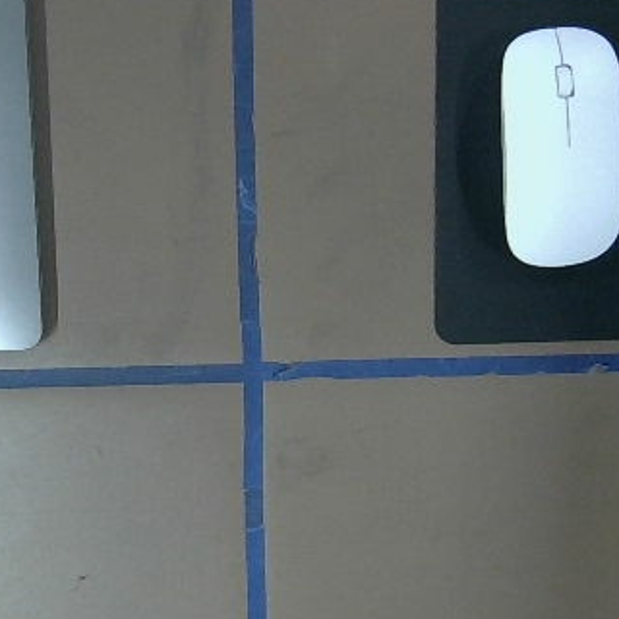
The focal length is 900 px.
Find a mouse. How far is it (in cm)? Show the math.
Location: (561, 82)
Edges: (564, 28), (564, 265)
Span in the image = 265 - 28 = 237 px
Real span ≈ 11.2 cm
Depth = focal length * real span / span in the image = 900 * 11.2 / 237 = 42.5 cm
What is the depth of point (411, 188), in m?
0.449
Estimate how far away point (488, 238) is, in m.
0.452
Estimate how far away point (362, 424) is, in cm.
46.8
